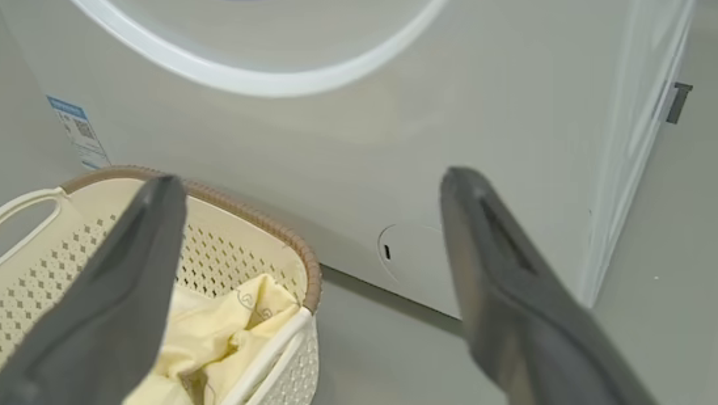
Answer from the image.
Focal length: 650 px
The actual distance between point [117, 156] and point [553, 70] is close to 0.520 metres.
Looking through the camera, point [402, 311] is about 0.616 metres away.
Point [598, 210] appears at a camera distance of 0.415 metres.
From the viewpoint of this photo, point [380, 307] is 0.622 metres away.
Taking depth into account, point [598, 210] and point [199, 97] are 0.323 metres apart.
